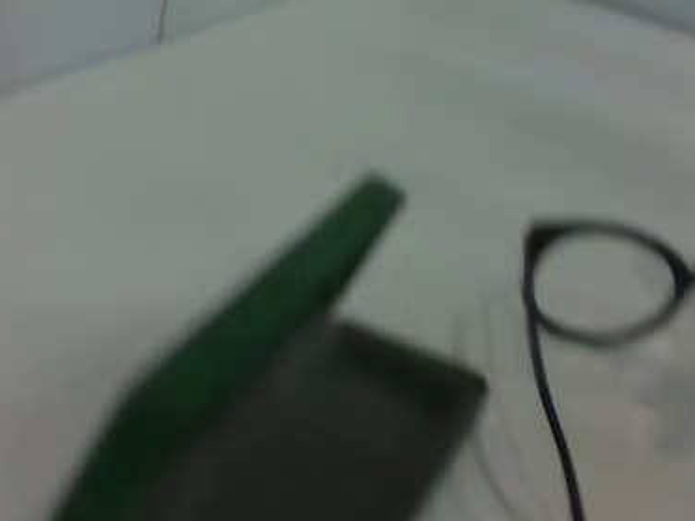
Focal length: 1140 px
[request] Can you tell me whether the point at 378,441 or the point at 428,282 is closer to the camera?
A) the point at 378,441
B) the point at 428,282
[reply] A
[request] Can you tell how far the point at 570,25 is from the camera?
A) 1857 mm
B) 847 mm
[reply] B
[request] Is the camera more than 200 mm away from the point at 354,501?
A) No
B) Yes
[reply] B
